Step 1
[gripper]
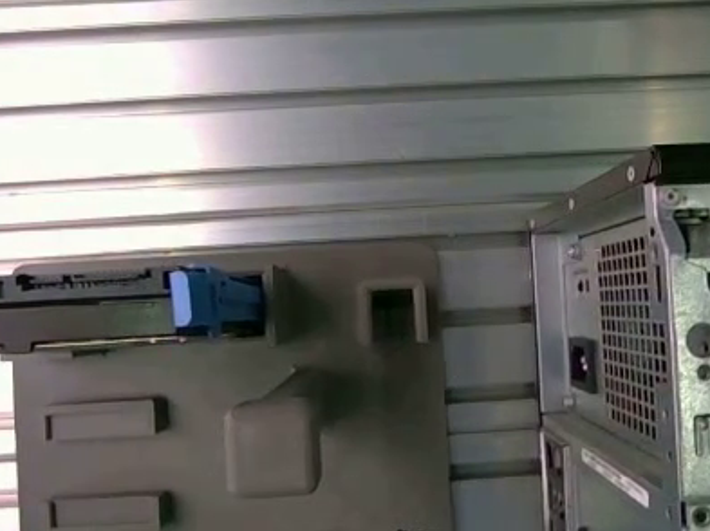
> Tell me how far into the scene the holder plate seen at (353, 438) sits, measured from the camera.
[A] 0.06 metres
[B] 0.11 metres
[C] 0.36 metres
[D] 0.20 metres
[C] 0.36 metres
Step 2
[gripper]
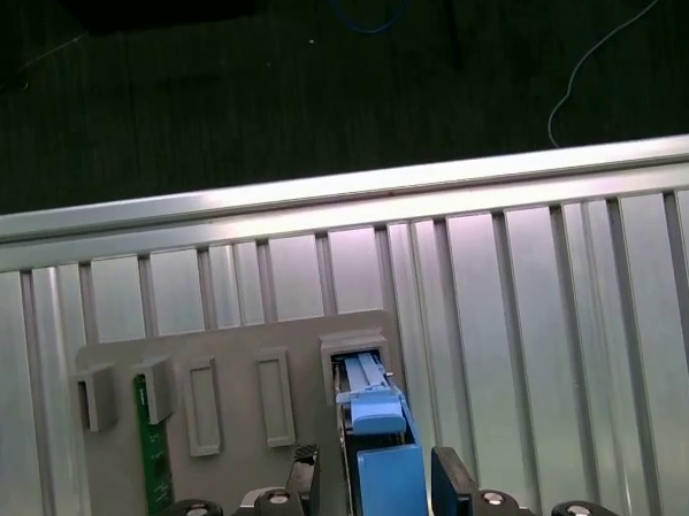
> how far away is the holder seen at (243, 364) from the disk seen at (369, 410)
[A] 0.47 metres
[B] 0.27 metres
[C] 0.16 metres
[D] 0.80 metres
[C] 0.16 metres
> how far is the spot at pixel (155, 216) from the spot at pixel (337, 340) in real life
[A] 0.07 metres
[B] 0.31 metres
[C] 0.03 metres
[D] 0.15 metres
[D] 0.15 metres
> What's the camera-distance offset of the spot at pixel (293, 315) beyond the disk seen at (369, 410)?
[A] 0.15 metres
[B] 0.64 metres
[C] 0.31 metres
[A] 0.15 metres
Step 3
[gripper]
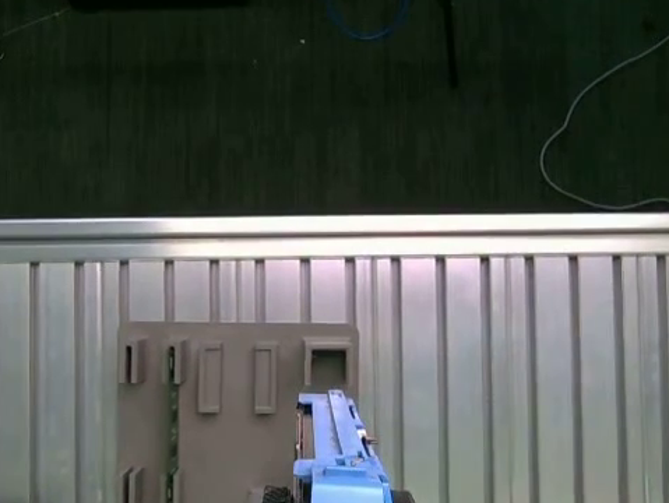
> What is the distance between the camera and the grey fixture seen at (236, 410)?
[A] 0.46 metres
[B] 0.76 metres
[A] 0.46 metres
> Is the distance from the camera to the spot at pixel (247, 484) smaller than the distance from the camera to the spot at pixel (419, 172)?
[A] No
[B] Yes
[B] Yes
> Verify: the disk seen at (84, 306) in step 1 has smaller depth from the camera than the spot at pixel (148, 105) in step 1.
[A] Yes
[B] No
[A] Yes
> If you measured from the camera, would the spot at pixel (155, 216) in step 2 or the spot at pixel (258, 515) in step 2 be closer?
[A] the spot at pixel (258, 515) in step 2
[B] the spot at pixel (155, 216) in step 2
[A] the spot at pixel (258, 515) in step 2
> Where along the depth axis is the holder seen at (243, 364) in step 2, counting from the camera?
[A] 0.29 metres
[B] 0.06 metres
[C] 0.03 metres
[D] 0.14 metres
[A] 0.29 metres
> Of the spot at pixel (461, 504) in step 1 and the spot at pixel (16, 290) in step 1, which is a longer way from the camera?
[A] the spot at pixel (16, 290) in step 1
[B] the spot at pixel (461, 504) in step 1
[B] the spot at pixel (461, 504) in step 1
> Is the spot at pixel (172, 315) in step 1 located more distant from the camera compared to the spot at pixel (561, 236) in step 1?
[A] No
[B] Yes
[A] No
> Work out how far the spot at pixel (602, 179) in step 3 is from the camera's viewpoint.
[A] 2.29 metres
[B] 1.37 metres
[B] 1.37 metres
